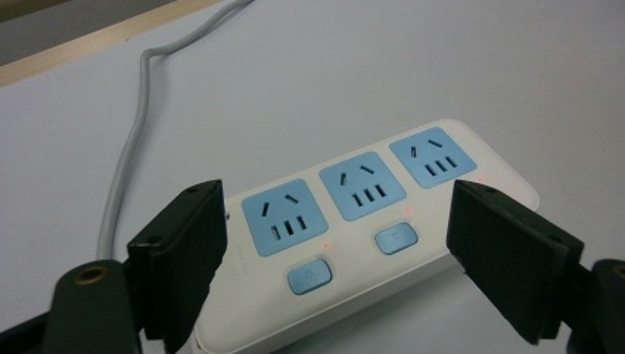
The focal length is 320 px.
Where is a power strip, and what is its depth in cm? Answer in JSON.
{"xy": [336, 230], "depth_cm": 14.8}
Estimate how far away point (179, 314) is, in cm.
7.0
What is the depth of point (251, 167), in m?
0.21
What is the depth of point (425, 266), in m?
0.14
